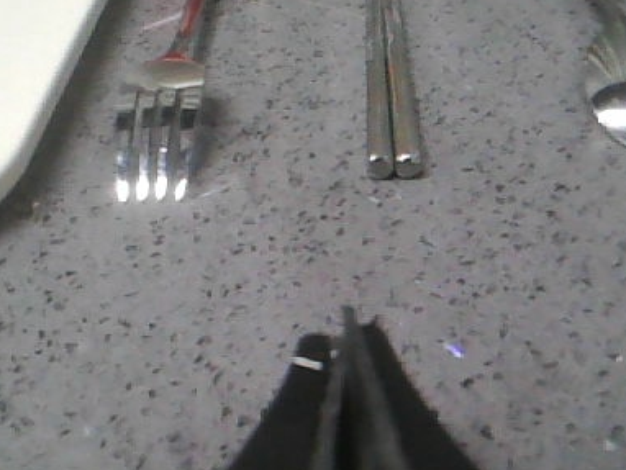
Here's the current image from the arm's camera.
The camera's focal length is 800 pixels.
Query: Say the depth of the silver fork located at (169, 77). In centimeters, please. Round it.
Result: Depth: 23 cm.
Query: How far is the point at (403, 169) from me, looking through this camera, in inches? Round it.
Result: It's roughly 8 in from the lens.
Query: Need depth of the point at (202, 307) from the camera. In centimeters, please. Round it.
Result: Roughly 18 cm from the viewpoint.
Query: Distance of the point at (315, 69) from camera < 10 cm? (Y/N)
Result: N
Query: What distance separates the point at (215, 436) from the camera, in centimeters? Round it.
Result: Roughly 15 cm from the viewpoint.
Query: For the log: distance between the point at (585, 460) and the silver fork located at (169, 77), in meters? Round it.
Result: Somewhere around 0.15 m.
